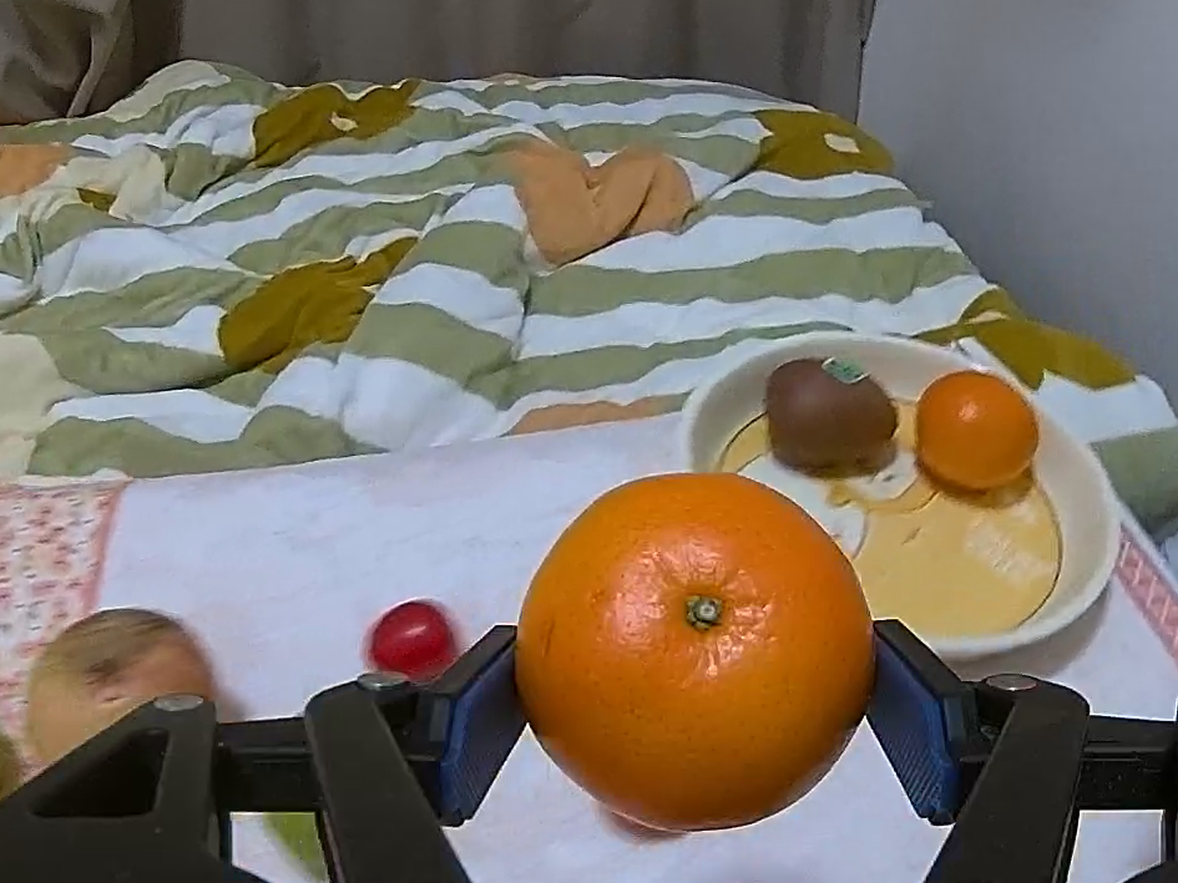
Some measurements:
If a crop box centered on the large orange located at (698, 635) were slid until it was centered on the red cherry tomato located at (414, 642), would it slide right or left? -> left
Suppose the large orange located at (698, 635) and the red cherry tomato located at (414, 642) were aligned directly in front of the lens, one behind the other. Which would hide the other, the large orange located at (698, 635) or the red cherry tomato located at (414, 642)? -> the large orange
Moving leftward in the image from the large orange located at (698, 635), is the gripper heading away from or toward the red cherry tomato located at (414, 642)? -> toward
